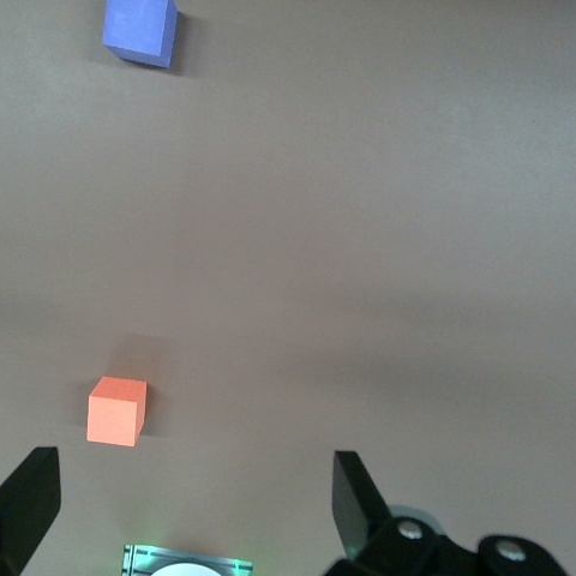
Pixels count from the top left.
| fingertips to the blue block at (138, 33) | 0.44 meters |
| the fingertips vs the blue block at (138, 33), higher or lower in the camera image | lower |
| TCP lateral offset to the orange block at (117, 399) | 0.13 meters to the left |
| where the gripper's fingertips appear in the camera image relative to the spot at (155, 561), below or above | above |
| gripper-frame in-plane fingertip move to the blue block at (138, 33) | 0.08 meters to the left, 0.28 meters up |
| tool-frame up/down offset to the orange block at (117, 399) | 0.12 meters down |
